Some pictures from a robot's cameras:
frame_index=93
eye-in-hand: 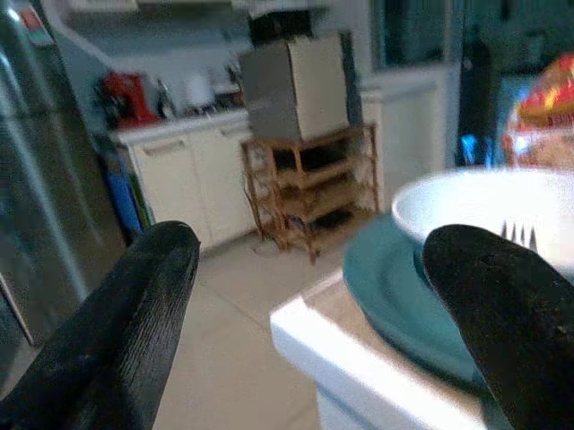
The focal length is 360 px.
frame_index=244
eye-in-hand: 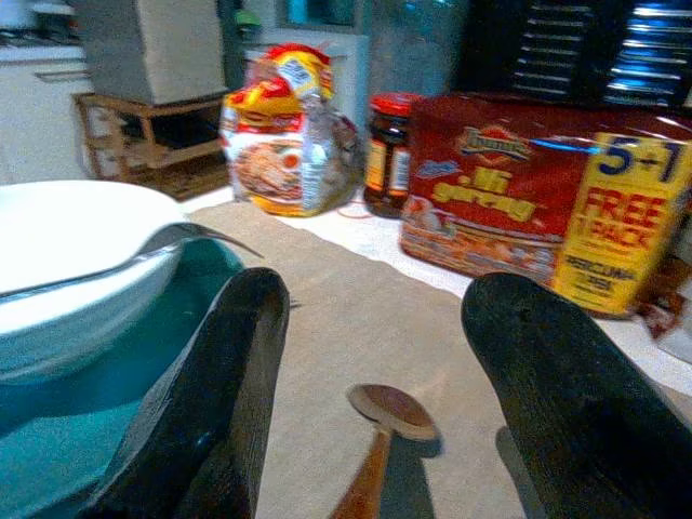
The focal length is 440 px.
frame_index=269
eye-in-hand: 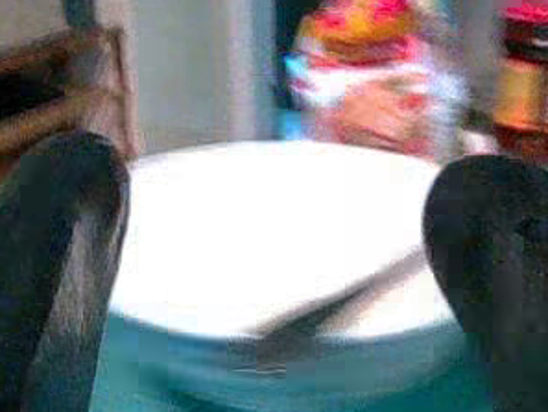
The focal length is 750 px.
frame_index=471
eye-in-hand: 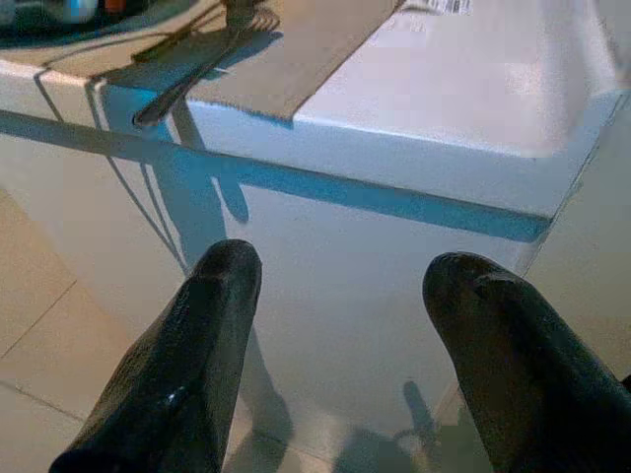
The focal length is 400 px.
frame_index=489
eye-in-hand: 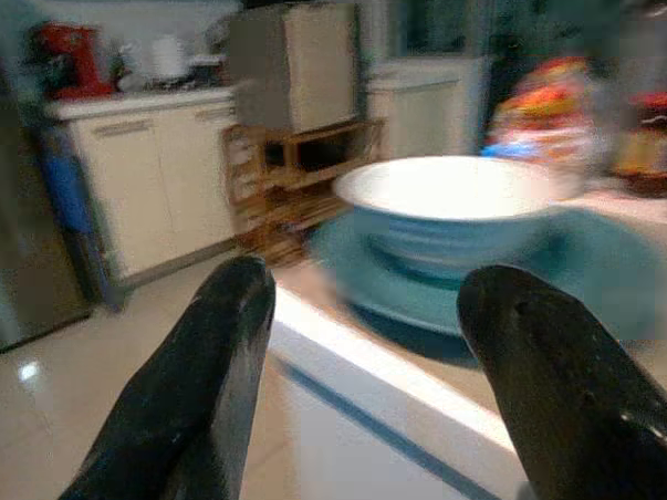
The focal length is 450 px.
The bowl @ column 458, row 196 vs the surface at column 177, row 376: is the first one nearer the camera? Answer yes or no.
no
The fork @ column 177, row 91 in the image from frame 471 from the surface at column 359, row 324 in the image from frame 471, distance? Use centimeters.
24.5 cm
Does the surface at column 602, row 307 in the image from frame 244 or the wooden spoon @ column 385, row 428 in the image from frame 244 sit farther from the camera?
the surface at column 602, row 307 in the image from frame 244
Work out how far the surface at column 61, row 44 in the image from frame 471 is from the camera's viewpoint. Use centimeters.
32.6 cm
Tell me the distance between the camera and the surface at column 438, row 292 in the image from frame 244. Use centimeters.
31.9 cm
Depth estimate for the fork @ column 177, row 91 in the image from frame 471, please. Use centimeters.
24.9 cm
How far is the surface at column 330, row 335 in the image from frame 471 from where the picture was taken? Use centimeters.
40.5 cm
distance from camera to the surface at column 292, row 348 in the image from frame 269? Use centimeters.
20.1 cm
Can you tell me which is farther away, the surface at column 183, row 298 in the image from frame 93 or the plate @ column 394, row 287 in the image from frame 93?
the plate @ column 394, row 287 in the image from frame 93
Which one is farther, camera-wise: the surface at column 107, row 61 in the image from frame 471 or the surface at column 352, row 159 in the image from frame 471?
the surface at column 107, row 61 in the image from frame 471
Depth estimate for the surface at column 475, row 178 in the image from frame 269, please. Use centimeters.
9.4 cm
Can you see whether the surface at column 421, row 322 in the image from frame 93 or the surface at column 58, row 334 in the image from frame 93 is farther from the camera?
the surface at column 421, row 322 in the image from frame 93
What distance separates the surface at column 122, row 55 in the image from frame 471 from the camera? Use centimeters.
29.9 cm
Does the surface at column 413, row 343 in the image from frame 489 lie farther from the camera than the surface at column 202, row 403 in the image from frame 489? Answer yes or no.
yes
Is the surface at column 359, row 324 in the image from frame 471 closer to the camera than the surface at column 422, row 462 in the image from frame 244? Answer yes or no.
no
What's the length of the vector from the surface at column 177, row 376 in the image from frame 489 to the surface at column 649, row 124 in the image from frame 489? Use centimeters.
54.9 cm
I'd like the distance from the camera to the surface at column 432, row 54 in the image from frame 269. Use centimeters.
49.4 cm
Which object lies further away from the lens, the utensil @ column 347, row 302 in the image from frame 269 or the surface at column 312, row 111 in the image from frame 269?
the surface at column 312, row 111 in the image from frame 269
